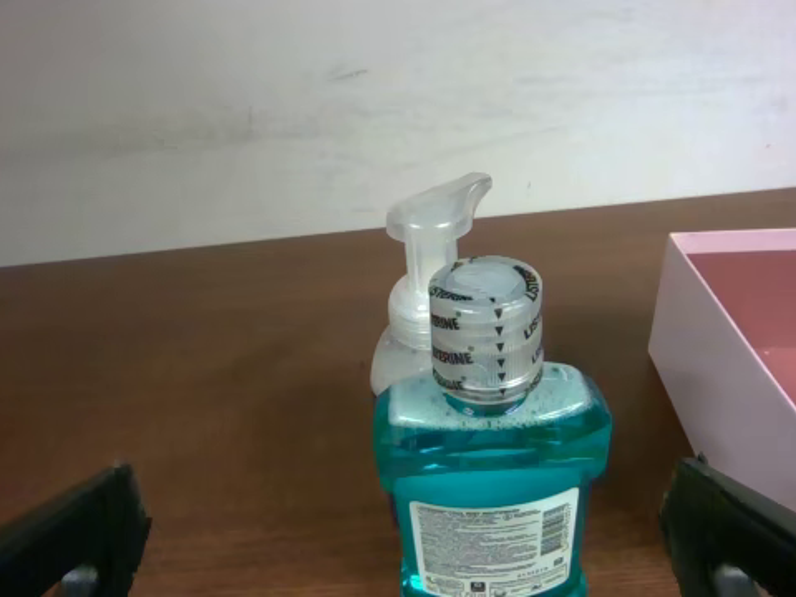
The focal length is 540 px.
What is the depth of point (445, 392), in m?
0.160
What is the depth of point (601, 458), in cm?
16.5
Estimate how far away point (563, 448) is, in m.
0.159
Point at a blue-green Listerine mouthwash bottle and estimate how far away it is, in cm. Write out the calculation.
Location: (493, 425)
Edge pixels: (373, 427), (609, 427)
Size in pixels = 609 - 373 = 236 px
Real size: about 7.1 cm
Depth = focal length * real size / size in pixels = 540 * 7.1 / 236 = 16.2 cm
